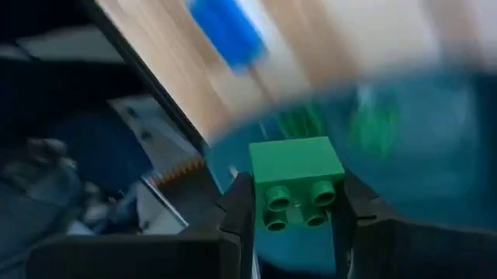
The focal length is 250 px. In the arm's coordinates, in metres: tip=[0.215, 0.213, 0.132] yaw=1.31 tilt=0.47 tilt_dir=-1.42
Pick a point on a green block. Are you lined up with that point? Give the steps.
Green block: at (296, 184)
Where the gripper would land: (276, 184)
Offset right in the picture ≈ 0.012 m
Offset up in the picture ≈ 0.014 m
Picture right, in the arm's axes = (cos(yaw), sin(yaw)) = (cos(1.31), sin(1.31)) = (0.258, 0.966)
Picture up, in the arm's axes = (-sin(yaw), cos(yaw)) = (-0.966, 0.258)
Move = offset right × picture right + offset up × picture up = 0.012 × (0.258, 0.966) + 0.014 × (-0.966, 0.258) = (-0.010, 0.015) m
New position = tip + move = (0.215, 0.213) + (-0.010, 0.015) = (0.205, 0.228) m
Length of the move = √((-0.010)² + 0.015²) = 0.018 m
Lined up (within 0.02 m)? 0.018 < 0.02, so yes
